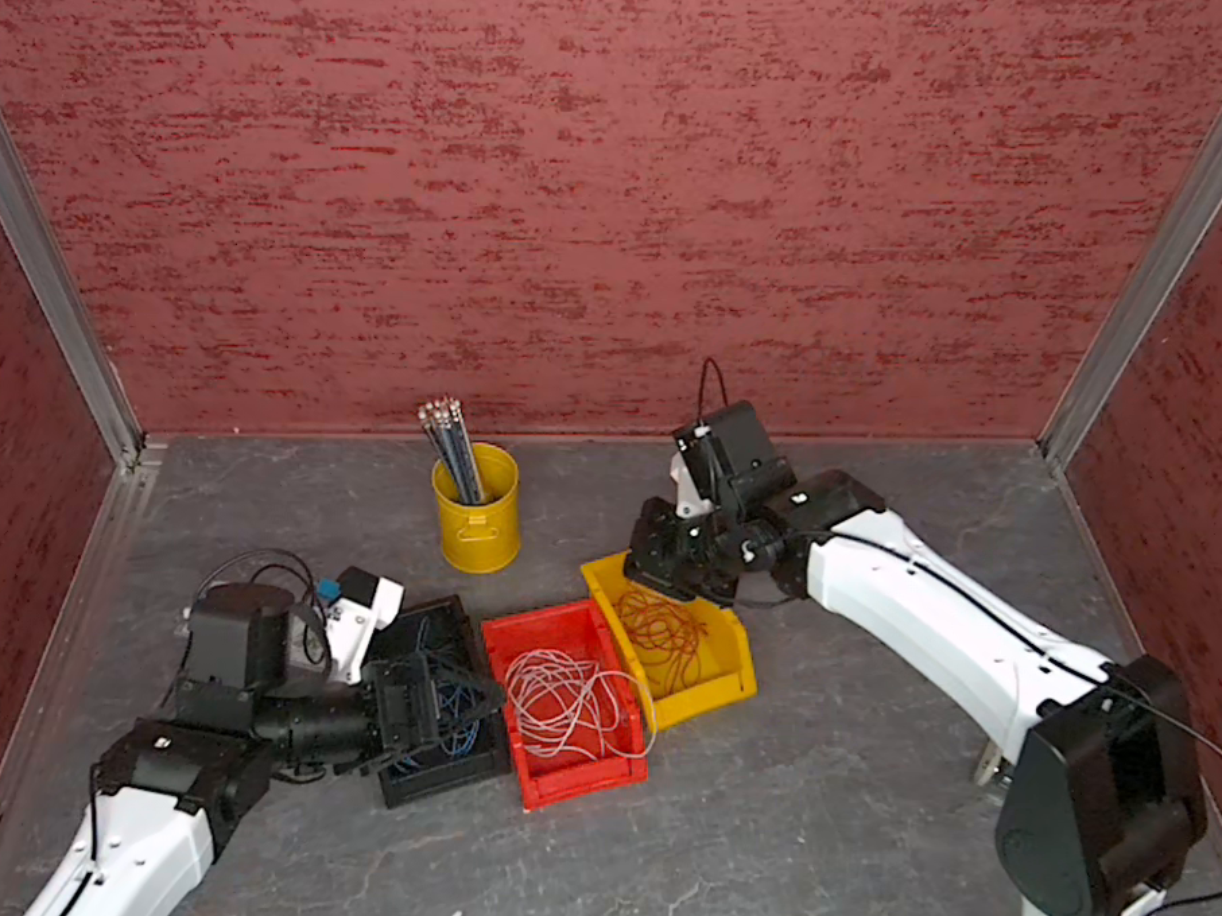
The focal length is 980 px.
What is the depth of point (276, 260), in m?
1.06
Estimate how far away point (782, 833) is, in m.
0.92
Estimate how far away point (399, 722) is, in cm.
67.3
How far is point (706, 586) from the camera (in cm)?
78.7
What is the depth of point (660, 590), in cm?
81.4
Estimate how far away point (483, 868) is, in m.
0.89
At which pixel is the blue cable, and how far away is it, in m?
(453, 702), 0.949 m
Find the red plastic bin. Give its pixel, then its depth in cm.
(577, 722), 97.2 cm
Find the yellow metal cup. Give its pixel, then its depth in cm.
(487, 536), 104.4 cm
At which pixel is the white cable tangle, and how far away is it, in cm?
(608, 862), 89.8 cm
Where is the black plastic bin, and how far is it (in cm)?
(468, 717), 69.7 cm
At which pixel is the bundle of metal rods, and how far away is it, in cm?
(445, 418), 100.7 cm
